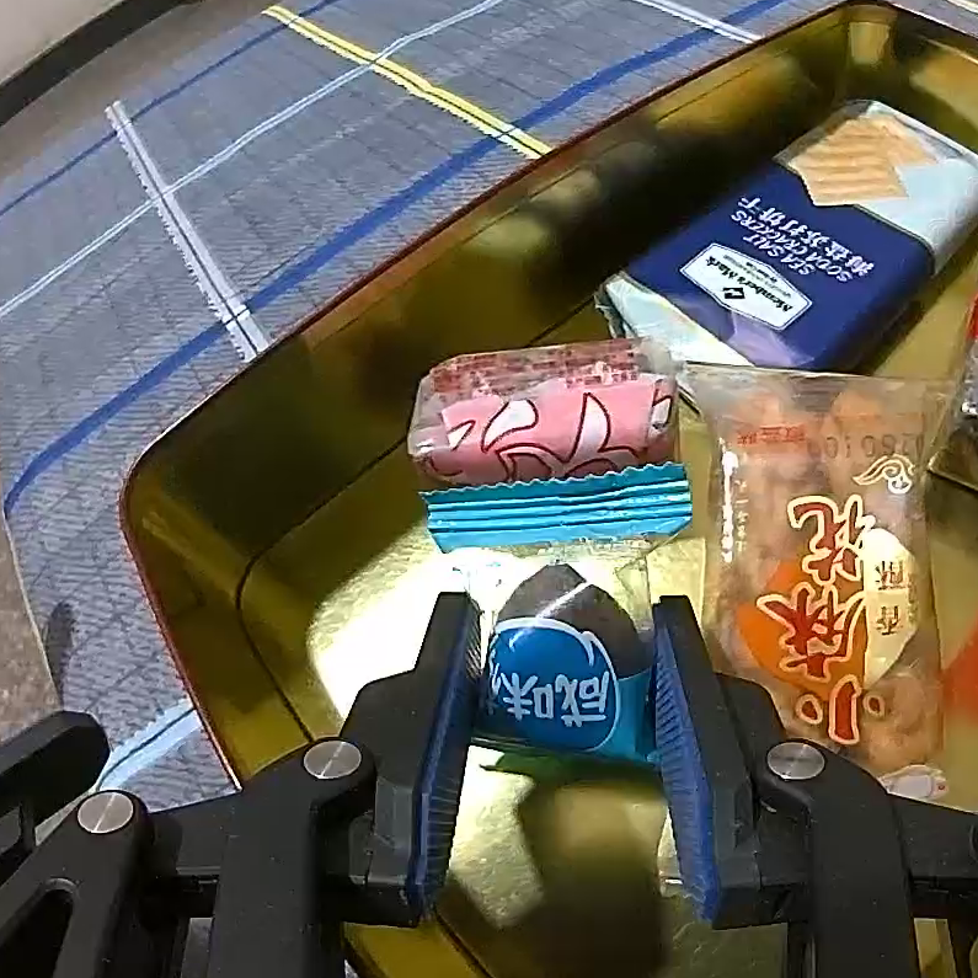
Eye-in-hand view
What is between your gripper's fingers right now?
A small clear and blue snack packet with white Chinese characters is between my fingers.
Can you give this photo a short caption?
Several packaged snacks lie in a shiny gold tray on a plaid cloth, with a black gripper reaching in.
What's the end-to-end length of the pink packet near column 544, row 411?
4.9 cm
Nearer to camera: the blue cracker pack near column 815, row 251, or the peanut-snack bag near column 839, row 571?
the peanut-snack bag
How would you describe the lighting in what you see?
Strong, bright light makes glare on the shiny surface and casts distinct dark shadows.
